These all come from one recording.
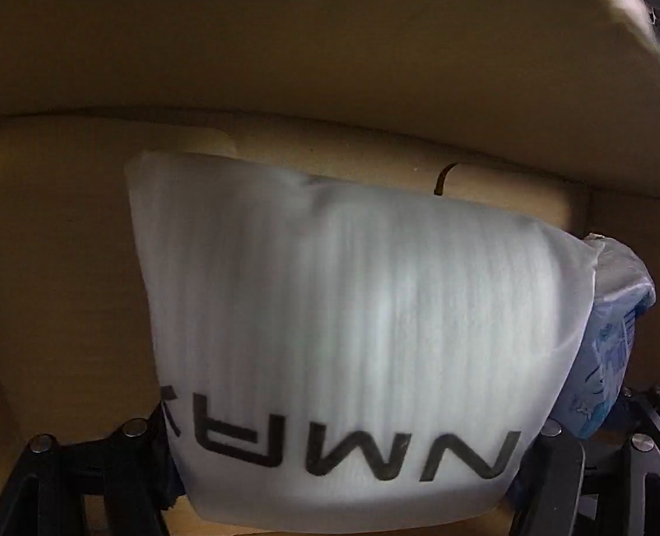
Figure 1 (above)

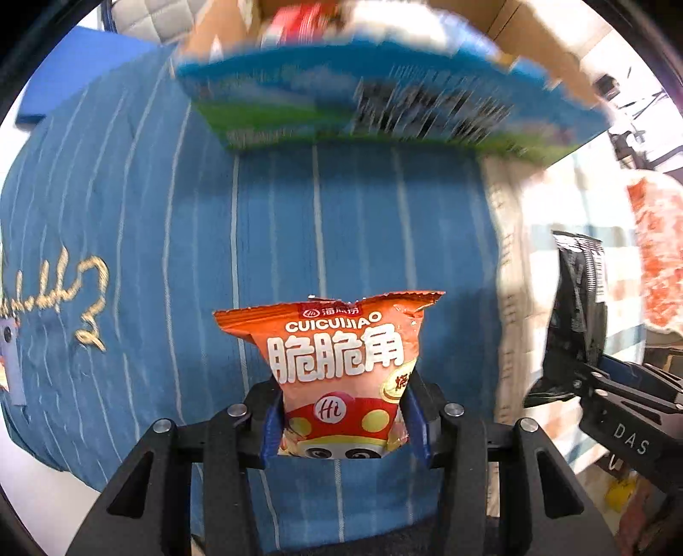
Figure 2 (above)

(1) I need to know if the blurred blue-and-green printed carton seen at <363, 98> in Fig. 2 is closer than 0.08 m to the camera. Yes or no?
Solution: no
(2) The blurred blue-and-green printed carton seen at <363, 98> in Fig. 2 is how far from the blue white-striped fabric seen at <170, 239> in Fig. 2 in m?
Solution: Close to 0.181 m.
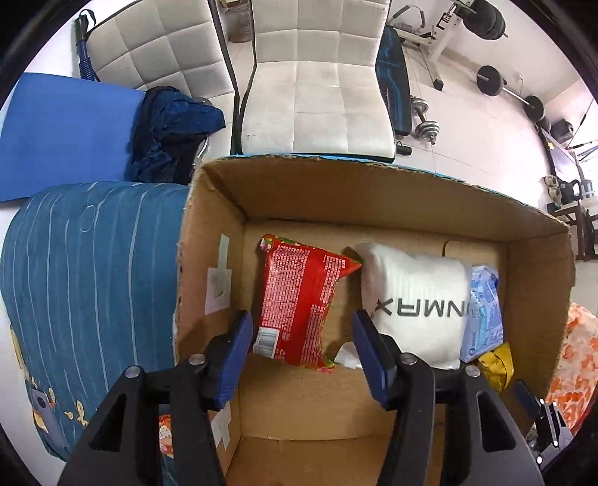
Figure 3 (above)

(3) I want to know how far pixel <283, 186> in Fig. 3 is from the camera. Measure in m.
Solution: Approximately 0.128 m.
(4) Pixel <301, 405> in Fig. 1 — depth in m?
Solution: The depth is 0.062 m.
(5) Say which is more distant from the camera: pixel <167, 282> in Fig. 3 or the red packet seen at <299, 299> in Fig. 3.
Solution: Pixel <167, 282> in Fig. 3 is further away.
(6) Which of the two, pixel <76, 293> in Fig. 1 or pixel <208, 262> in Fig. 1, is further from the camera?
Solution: Pixel <76, 293> in Fig. 1 sits farther back.
